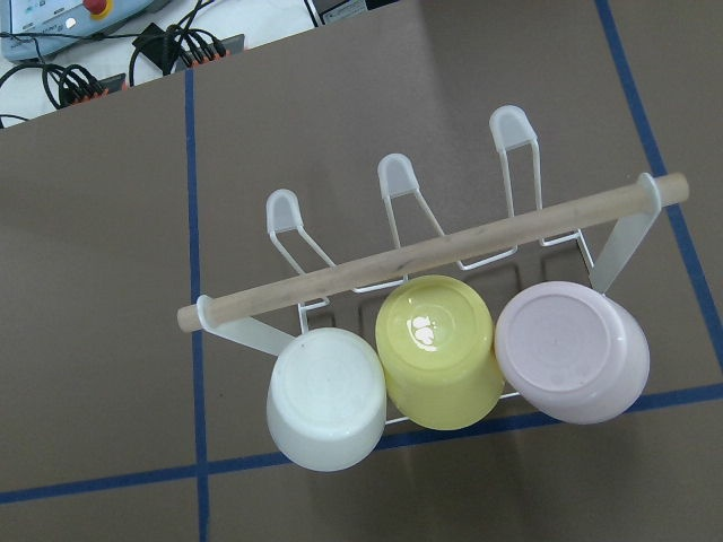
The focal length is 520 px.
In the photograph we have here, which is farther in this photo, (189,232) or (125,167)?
(125,167)

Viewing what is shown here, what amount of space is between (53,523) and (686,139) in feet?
2.00

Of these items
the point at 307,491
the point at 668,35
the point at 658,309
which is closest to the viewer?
the point at 658,309

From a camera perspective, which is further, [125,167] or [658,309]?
[125,167]

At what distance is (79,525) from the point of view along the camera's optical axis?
0.44 m

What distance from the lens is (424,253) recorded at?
24.6cm

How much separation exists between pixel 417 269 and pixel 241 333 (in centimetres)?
11.2

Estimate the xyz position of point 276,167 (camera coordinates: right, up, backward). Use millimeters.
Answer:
(-81, 95, -490)

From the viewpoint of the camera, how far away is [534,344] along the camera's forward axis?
236mm

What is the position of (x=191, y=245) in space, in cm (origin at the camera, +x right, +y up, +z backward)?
(-16.1, 2.2, -49.0)

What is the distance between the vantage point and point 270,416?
0.27 metres

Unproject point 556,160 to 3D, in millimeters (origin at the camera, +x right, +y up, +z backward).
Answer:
(157, 88, -424)

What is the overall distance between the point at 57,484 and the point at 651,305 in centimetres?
51.0

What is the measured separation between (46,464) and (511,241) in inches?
17.95

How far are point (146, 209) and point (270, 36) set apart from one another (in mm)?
299

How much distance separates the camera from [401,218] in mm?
444

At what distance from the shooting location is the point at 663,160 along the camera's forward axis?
40.2 centimetres

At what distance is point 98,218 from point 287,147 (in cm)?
20.8

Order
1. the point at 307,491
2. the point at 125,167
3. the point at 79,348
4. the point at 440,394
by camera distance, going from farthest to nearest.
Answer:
the point at 125,167
the point at 79,348
the point at 307,491
the point at 440,394

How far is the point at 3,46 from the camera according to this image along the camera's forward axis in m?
0.75

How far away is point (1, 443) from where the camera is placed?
483 millimetres

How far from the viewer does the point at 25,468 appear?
1.538 ft

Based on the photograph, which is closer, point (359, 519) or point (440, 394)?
point (440, 394)
